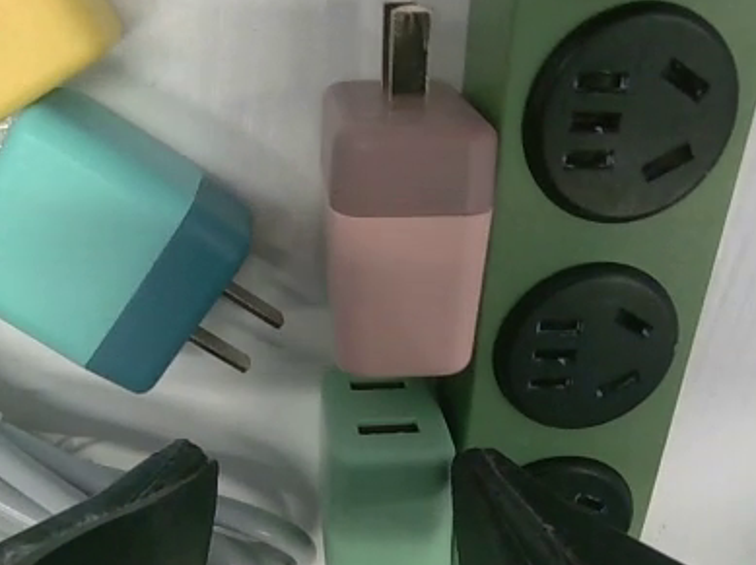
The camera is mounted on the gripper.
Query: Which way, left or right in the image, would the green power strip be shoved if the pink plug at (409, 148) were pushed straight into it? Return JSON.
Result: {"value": "right"}
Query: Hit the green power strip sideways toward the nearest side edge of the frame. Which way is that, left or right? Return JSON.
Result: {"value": "right"}
